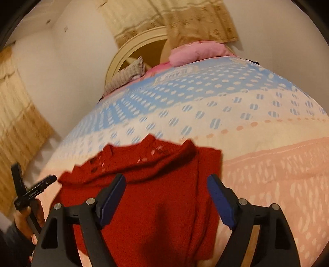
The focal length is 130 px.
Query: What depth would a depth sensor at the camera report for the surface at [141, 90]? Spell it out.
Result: Seventy-three centimetres
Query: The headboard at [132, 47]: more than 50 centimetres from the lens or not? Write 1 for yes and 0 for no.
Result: 1
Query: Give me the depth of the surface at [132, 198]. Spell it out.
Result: Twenty centimetres
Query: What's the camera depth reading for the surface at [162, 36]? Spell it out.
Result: One hundred eleven centimetres
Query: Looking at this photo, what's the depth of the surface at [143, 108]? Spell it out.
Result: Forty-nine centimetres
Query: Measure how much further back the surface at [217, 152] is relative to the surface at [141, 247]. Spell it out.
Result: Seven centimetres
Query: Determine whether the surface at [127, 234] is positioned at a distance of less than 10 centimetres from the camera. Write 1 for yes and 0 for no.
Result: 0
